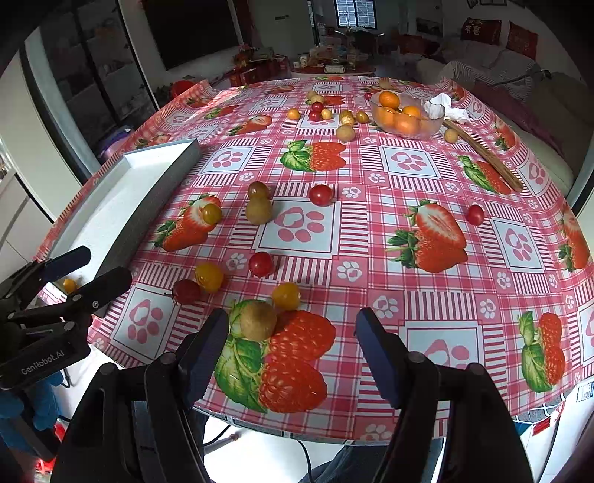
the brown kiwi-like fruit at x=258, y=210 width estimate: 0.025 m.
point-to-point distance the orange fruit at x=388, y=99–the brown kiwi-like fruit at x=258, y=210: 0.290 m.
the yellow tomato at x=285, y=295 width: 0.020 m.
